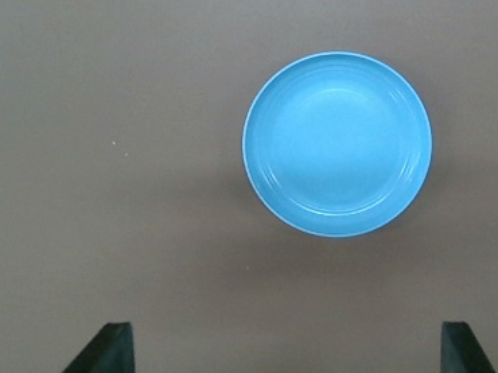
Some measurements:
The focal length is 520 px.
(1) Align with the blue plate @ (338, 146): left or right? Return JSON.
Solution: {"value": "right"}
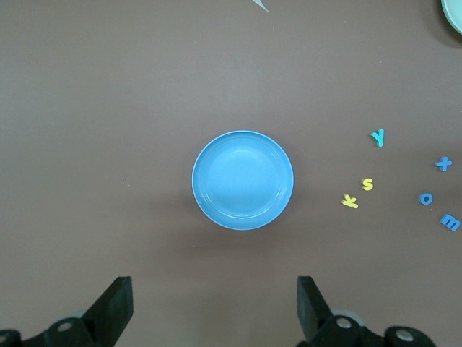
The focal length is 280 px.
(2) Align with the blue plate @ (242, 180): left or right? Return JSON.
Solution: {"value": "right"}
